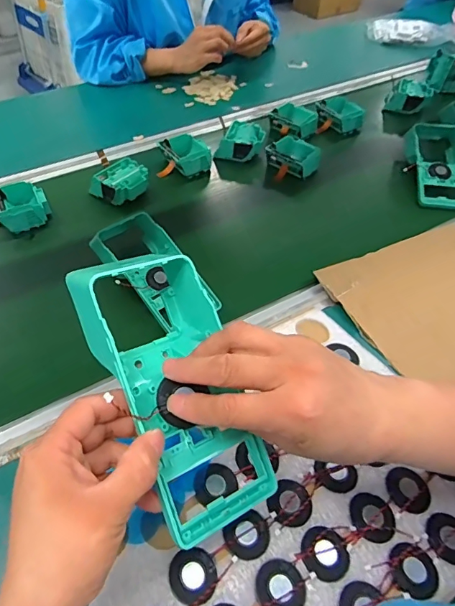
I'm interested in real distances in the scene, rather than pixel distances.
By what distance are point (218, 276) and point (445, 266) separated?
424 millimetres

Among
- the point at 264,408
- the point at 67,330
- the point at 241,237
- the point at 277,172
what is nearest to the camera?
the point at 264,408

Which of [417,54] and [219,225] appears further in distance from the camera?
[417,54]

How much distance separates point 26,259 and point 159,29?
68.0cm

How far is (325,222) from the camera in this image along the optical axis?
79.3 cm

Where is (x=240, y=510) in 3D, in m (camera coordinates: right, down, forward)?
(0.007, 0.132, 0.282)

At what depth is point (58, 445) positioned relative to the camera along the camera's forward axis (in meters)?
0.22

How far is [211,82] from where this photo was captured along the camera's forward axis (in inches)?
38.31

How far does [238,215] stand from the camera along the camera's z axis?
0.85m

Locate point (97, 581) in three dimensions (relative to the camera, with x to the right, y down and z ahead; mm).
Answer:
(-62, 130, 200)

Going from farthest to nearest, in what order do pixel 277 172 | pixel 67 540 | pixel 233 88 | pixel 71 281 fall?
1. pixel 233 88
2. pixel 277 172
3. pixel 71 281
4. pixel 67 540

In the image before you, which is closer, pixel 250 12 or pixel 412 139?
pixel 412 139

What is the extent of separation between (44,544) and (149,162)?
26.18 inches

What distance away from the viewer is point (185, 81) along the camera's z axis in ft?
3.25

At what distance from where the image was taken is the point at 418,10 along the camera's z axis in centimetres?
168.5

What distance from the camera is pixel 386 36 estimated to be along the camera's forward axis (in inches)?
48.14

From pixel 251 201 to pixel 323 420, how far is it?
2.103 ft

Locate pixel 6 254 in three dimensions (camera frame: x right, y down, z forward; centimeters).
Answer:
(-31.5, -7.0, 58.3)

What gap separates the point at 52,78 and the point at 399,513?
8.593 ft

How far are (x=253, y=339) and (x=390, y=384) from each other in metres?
0.09

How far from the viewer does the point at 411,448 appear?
10.54 inches

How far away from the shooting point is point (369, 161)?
851 millimetres

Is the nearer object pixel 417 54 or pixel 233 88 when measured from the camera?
pixel 233 88
